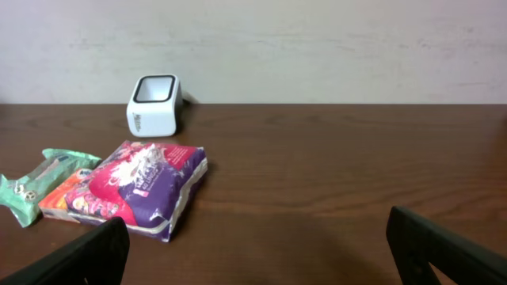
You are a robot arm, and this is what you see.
Tell me how far the end effector's fingertips are from the green pack @ x=24, y=191. Use cm. Tell me briefly.
=> My estimate: 35.2 cm.
Looking at this frame, how far are the fingertips from the purple pack @ x=139, y=188? Use cm. Tell me briefly.
=> It measures 22.0 cm.
